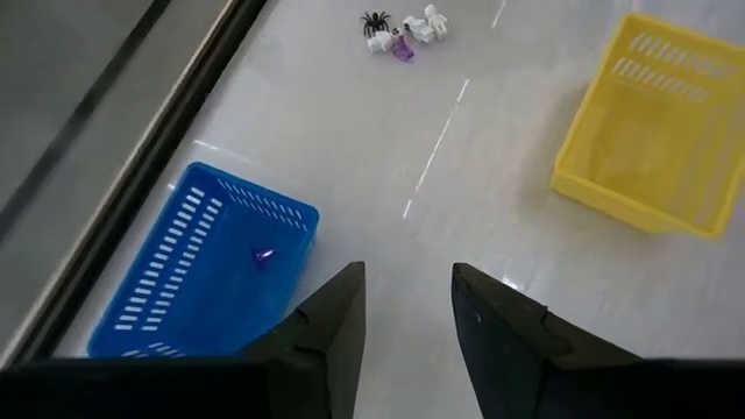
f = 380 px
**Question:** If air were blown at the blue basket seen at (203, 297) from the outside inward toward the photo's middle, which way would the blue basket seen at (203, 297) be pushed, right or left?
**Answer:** Right.

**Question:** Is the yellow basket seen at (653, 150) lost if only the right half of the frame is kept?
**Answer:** No.

